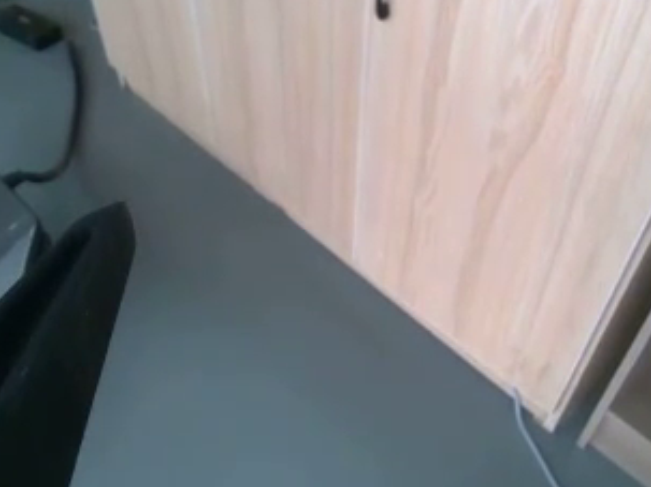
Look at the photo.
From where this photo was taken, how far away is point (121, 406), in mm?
Looks like 1046 millimeters.
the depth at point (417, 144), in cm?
Roughly 88.2 centimeters.
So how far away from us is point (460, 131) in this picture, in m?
It's about 0.819 meters away.
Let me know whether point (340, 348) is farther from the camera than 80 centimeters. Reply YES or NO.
YES
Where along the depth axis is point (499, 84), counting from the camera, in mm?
About 744 millimeters from the camera.
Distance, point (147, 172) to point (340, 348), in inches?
~20.1 inches
